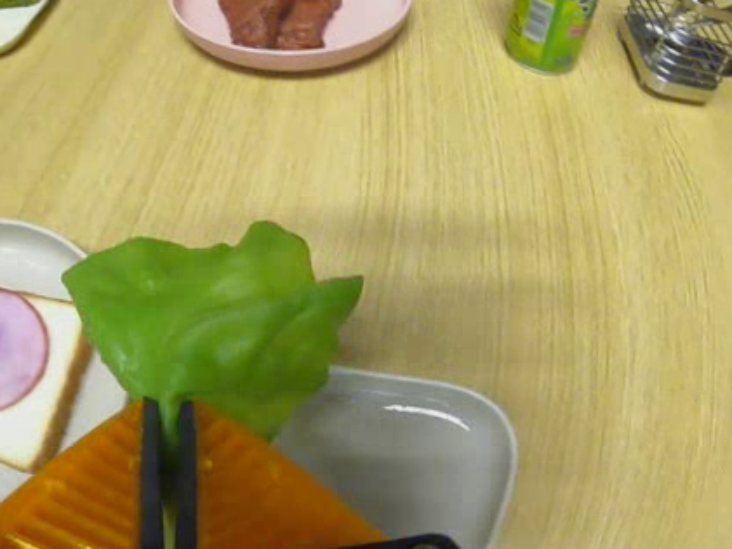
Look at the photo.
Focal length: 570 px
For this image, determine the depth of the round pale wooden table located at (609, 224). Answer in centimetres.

roughly 32.4 cm

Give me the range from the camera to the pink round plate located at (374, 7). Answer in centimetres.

roughly 42.1 cm

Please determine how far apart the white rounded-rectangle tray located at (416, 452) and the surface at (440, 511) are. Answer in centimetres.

roughly 3.5 cm

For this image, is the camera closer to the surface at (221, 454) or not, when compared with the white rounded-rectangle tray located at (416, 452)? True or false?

true

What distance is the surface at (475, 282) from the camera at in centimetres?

roughly 30.3 cm

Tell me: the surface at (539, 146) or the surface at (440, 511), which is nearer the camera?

the surface at (440, 511)

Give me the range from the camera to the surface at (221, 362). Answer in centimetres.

roughly 14.6 cm

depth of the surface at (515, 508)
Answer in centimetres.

roughly 24.1 cm

